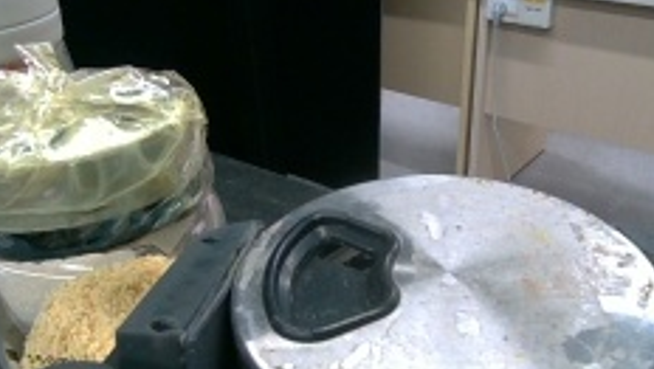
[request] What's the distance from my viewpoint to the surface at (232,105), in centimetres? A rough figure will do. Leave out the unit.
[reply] 152
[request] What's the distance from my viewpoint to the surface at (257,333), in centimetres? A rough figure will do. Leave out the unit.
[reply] 7
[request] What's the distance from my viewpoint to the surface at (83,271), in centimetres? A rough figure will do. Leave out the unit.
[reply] 13
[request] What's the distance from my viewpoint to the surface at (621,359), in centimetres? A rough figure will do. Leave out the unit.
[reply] 7
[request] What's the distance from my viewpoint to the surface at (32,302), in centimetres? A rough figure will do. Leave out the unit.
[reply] 13
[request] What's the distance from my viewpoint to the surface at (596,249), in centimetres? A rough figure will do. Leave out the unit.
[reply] 8
